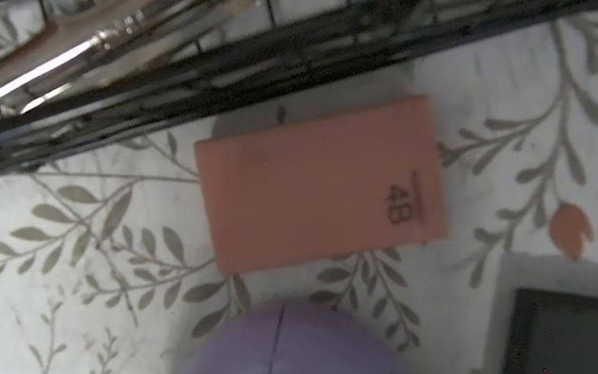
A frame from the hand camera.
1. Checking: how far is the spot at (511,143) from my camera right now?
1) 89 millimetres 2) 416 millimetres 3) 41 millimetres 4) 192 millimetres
1
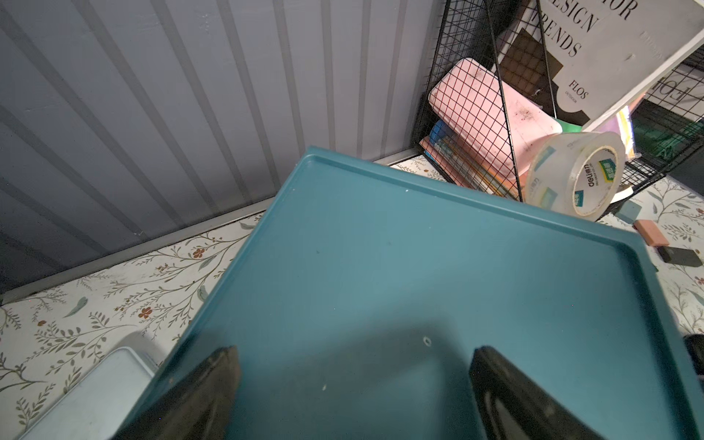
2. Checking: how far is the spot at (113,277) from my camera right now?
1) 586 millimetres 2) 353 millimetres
2
